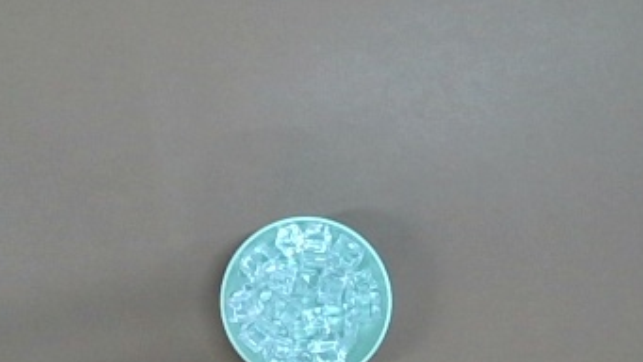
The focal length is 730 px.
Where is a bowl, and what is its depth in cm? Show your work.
Pixel: (232, 300)
Edges: (219, 301), (393, 301)
Size in the image = 393 − 219 = 174 px
True size ≈ 13.7 cm
Depth = focal length × true size / size in the image = 730 × 13.7 / 174 = 57.5 cm
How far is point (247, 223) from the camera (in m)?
0.617
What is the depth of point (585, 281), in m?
0.616
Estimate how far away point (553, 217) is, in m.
0.611
